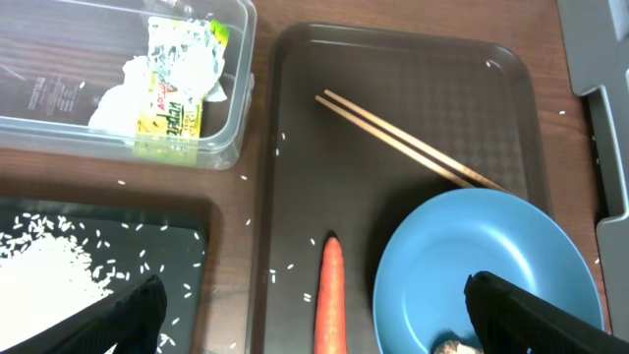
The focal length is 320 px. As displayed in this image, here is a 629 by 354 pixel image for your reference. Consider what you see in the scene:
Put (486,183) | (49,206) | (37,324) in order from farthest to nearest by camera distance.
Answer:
(486,183) > (49,206) > (37,324)

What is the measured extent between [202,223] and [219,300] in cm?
7.1

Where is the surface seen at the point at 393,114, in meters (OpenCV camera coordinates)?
(0.084, -0.069, 0.348)

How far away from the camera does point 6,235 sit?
0.275 metres

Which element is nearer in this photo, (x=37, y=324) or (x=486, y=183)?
(x=37, y=324)

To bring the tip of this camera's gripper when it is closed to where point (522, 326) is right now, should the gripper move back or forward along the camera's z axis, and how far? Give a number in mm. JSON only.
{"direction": "back", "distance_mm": 24}

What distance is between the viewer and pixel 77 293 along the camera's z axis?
27.0cm

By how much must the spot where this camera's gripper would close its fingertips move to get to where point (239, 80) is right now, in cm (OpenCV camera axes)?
(-5.9, -10.9, 15.2)

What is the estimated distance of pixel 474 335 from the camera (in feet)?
0.968

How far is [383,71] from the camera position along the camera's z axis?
360mm

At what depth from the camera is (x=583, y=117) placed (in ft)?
1.246

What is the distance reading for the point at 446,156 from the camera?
342 mm

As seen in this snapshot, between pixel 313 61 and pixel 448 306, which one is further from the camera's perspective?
pixel 313 61

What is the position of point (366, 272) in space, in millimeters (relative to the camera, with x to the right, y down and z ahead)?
(47, 90, 303)

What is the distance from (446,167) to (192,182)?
26.0 centimetres

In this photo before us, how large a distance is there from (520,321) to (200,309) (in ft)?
0.890

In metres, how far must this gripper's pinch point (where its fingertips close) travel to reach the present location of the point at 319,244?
0.211

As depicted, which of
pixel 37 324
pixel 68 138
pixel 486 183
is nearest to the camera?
pixel 68 138

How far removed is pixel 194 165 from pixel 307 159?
0.109m

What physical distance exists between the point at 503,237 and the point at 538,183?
0.085 m

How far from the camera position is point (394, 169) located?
0.332 m

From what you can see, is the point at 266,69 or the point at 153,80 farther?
the point at 266,69

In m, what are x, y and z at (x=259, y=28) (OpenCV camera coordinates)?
(-0.065, -0.170, 0.361)

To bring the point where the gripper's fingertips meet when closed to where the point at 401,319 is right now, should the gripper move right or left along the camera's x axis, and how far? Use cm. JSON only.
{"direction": "right", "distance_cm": 7.8}

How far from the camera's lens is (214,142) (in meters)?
0.228

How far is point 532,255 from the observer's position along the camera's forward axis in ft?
1.000

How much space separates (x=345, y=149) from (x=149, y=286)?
0.858 feet
